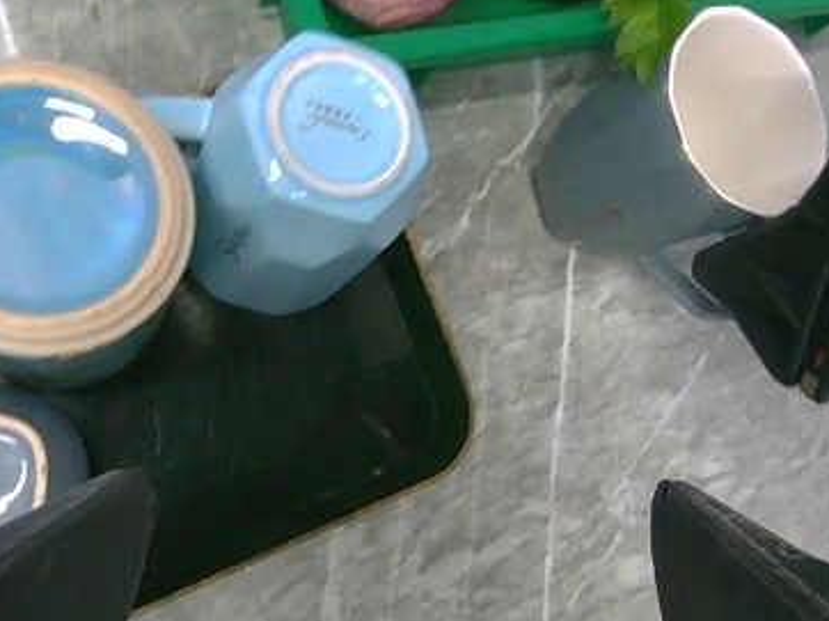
Could the fingertips reach the green vegetable crate seen at (493, 37) only by traveling more than 100 mm in a straight line? Write 1 for yes and 0 for no.
Answer: 1
In which direction, left or right, would the black tray seen at (269, 427) need to slide to be horizontally centred in this wrist-camera image?
Answer: right
Along the gripper's pointing axis, does a displacement of 70 mm bring the fingertips beyond the plane level with the black tray seen at (269, 427)? Write 1 for yes and 0 for no.
Answer: 0
On screen, must the black tray seen at (269, 427) move down or up to reach the green vegetable crate seen at (493, 37)?
Answer: up
